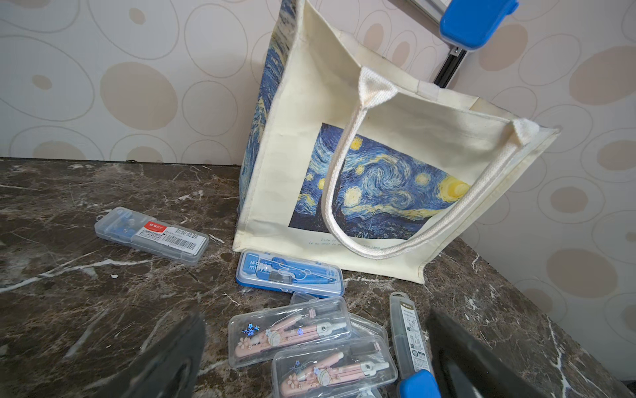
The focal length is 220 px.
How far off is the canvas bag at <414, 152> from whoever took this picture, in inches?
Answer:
10.9
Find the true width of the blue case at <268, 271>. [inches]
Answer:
1.8
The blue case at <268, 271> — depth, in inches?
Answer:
12.1
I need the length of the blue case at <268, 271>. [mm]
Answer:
156
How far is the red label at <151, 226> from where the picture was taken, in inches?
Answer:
11.6
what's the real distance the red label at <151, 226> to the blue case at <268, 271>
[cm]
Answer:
16.4
